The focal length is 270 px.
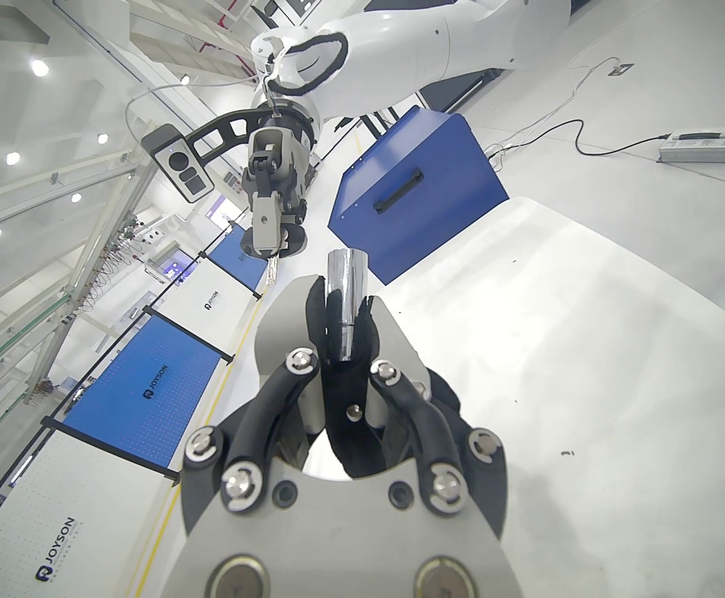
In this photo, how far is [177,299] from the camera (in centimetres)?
349.9

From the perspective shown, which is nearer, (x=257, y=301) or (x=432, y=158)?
(x=432, y=158)

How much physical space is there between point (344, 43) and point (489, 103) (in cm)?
364.7

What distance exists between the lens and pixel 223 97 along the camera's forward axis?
5.496 metres

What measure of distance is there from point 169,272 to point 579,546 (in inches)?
237.21

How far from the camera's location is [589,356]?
308 millimetres

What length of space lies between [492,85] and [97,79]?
17.979ft

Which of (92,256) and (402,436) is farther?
(92,256)

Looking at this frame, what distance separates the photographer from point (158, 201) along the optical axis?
5.770 meters

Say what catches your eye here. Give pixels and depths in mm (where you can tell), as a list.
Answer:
- lock (346, 272): 126 mm
- key (272, 271)

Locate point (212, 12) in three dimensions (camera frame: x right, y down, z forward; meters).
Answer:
(-2.800, -6.050, 5.105)

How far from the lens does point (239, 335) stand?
4.015 meters

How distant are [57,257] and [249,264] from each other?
11.434 feet

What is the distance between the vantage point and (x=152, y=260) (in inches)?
198.21

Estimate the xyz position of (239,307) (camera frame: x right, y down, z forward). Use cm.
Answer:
(-170.9, 7.0, 427.8)

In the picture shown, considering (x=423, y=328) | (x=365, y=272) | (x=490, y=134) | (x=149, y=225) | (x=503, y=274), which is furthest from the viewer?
(x=149, y=225)

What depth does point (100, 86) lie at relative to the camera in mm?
3638

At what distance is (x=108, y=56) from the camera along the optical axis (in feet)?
11.137
